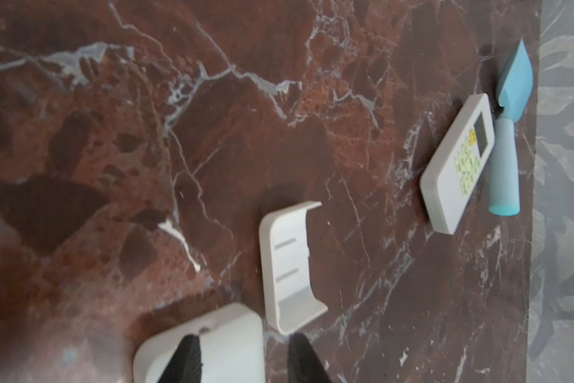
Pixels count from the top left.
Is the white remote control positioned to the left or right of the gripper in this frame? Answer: right
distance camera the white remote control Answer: 26.3 cm
